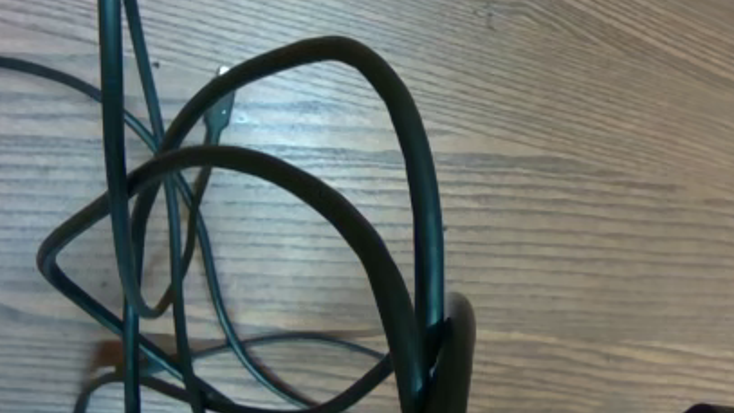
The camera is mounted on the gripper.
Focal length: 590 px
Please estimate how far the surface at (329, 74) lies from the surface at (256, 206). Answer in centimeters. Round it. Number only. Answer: 8
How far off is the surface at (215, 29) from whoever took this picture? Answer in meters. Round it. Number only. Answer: 0.32
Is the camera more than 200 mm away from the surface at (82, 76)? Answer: Yep
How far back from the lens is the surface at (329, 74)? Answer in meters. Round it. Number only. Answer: 0.34
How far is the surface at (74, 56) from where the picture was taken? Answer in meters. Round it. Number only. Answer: 0.30
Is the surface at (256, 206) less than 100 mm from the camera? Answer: Nope
